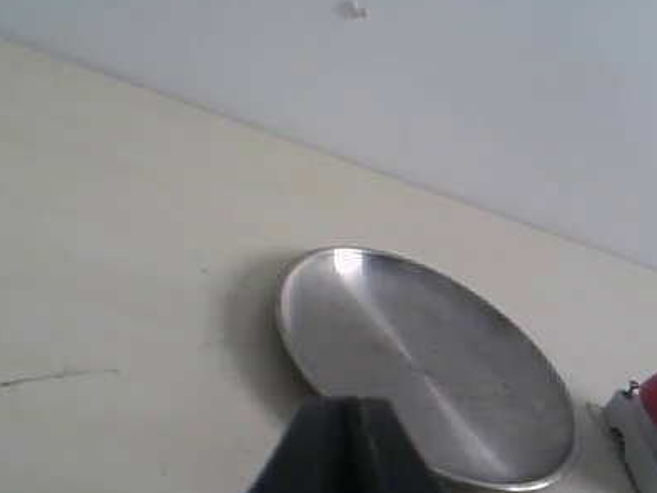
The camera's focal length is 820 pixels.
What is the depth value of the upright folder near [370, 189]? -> No upright folder in view
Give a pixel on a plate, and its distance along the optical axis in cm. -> [428, 358], 50.6 centimetres
